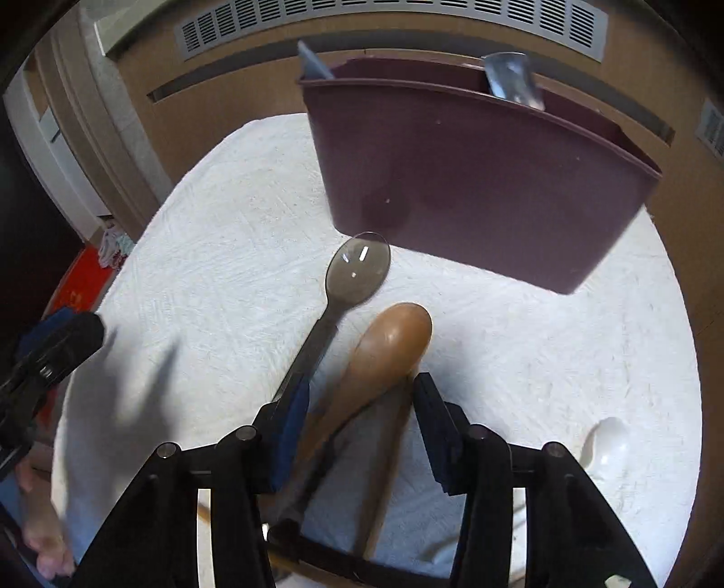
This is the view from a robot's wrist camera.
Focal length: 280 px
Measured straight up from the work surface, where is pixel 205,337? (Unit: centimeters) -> 0.0
